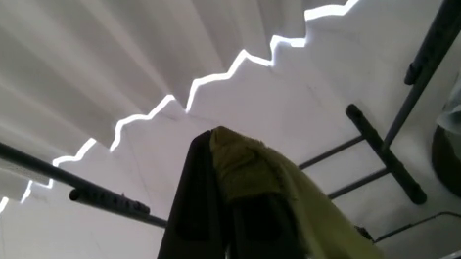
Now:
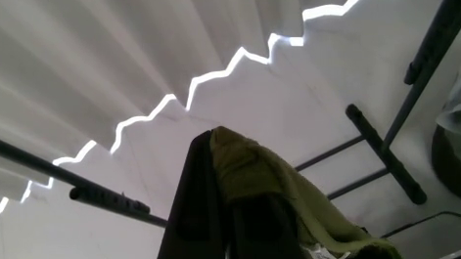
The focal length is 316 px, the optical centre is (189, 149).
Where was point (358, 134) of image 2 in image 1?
[358, 134]
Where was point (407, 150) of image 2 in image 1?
[407, 150]
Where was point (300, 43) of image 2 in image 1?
[302, 44]
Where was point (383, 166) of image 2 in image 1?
[383, 166]
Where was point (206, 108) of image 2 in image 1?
[206, 109]
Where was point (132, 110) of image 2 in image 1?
[132, 110]
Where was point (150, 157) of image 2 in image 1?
[150, 157]
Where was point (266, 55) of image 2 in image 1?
[268, 57]
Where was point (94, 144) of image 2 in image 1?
[94, 142]
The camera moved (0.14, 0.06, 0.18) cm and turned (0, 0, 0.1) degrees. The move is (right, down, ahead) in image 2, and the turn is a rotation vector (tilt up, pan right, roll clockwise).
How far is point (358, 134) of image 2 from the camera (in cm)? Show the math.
Match in image 1: (358, 134)
Lens distortion: small
With the camera's turn undone = (358, 134) rotated by (0, 0, -0.1) degrees = (358, 134)
Shift in x = 358 - 358 = 0 px, too small to triangulate
Estimated depth ~ 115.6 cm
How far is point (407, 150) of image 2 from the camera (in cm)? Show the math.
Match in image 1: (407, 150)
Lens distortion: small
With the camera's turn undone = (407, 150) rotated by (0, 0, -0.1) degrees = (407, 150)
Shift in x = 407 - 407 = 0 px, too small to triangulate
Estimated depth ~ 108.1 cm
